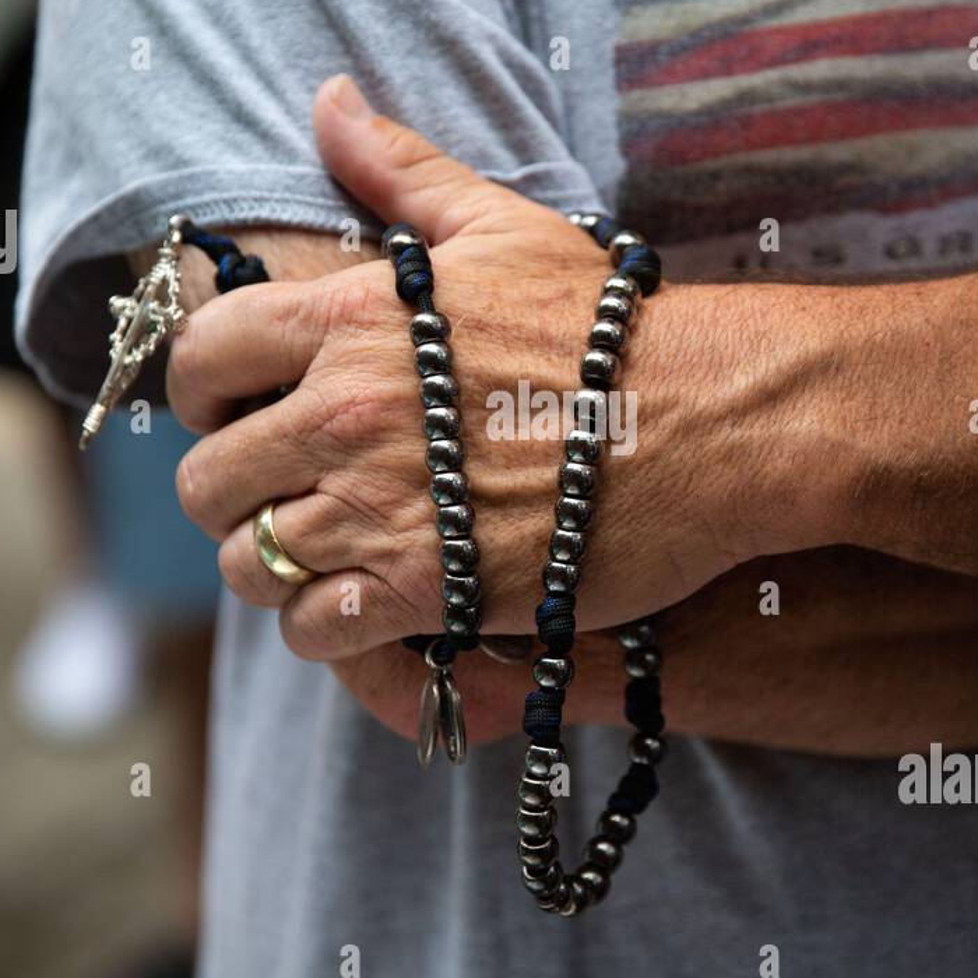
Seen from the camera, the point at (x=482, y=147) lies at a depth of 25.6 in.
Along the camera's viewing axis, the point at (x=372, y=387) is 24.1 in out.
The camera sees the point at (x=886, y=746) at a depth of 26.8 in.
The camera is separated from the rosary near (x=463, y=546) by 23.9 in.
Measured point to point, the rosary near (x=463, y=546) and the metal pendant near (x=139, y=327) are 4.2 in apart.
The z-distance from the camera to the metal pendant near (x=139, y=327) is 25.1 in.
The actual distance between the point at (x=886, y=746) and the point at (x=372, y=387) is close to 7.1 in.
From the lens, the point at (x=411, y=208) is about 24.8 in away.
